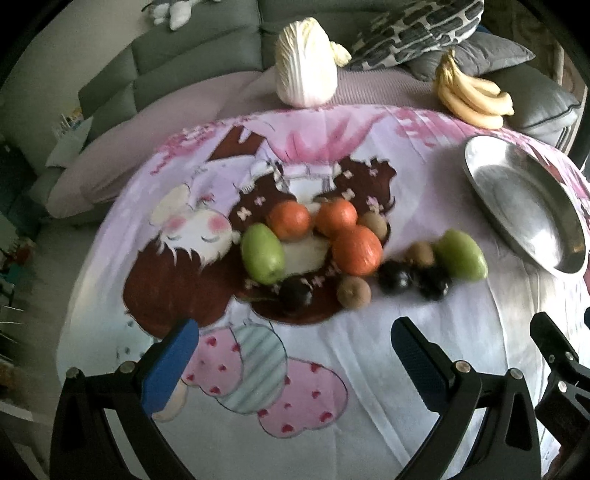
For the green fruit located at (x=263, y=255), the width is 36 mm.
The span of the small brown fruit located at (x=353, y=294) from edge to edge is 26 mm.
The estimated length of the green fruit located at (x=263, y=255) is 56 mm.
